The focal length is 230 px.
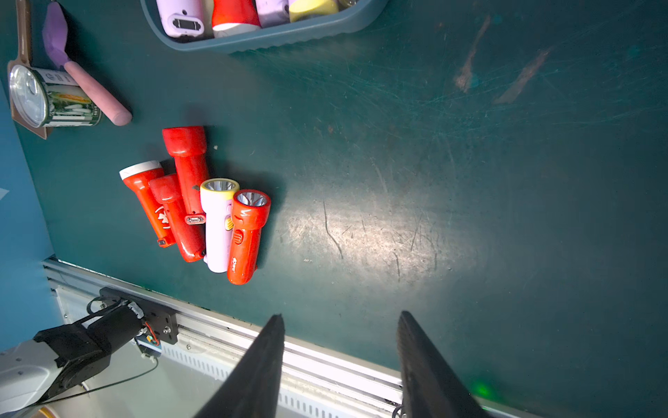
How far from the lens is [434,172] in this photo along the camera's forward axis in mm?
242

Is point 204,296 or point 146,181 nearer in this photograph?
point 146,181

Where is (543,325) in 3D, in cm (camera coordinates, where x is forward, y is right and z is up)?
(24.4, 22.1, -12.0)

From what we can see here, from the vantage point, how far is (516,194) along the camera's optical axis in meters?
0.224

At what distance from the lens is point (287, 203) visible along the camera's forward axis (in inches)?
12.03

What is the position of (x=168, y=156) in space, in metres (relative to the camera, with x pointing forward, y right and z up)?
(0.350, -0.245, 0.063)

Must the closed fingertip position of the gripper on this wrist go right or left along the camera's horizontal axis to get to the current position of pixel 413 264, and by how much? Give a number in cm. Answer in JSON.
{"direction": "right", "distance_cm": 9.0}

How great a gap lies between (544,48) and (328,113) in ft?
0.637

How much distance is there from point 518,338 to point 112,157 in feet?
2.042

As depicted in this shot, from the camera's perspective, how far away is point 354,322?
31.7 cm

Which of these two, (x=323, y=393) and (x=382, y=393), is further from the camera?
(x=323, y=393)

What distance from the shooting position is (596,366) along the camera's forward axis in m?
0.237

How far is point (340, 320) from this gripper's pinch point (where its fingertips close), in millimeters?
251

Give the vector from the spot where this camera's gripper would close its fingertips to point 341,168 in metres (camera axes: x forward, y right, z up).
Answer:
(0.177, 0.006, 0.088)

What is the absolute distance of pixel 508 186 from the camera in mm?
225

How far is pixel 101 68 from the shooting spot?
350 mm

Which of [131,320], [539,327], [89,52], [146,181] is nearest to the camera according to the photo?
[539,327]

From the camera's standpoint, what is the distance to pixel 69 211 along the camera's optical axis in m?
0.466

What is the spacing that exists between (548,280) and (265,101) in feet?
1.156

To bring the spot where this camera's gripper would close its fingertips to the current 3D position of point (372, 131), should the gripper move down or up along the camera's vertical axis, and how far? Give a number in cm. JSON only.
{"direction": "up", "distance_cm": 12.1}

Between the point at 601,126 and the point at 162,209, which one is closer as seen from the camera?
the point at 601,126

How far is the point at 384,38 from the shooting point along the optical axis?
22.8cm

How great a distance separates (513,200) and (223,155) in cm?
34.1

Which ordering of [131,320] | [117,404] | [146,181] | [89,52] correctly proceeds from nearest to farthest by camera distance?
[146,181]
[89,52]
[131,320]
[117,404]

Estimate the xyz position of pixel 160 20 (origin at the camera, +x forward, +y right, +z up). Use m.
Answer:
(0.227, -0.168, 0.164)

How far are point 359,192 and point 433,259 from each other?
10.8 centimetres
